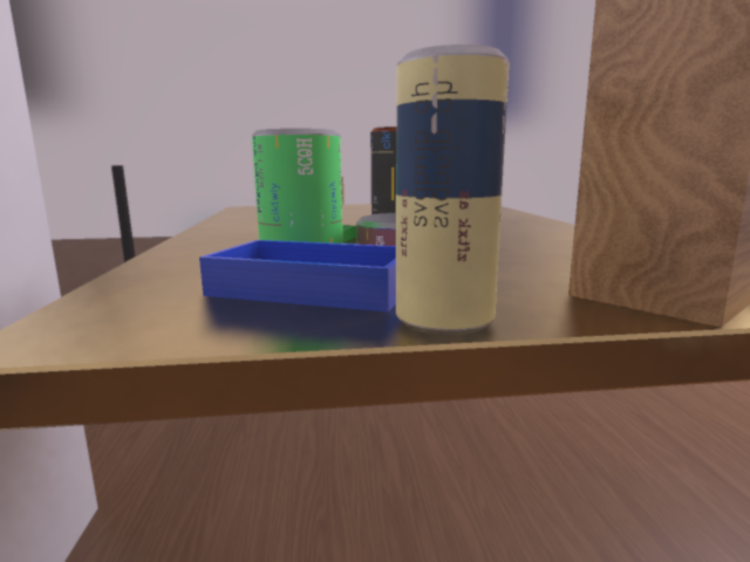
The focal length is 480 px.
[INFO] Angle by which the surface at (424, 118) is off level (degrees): 90
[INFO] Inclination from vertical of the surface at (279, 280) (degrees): 0
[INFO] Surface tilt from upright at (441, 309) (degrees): 0
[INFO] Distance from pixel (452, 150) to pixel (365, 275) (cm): 9
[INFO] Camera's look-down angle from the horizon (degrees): 14
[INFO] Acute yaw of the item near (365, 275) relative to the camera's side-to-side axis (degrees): 17
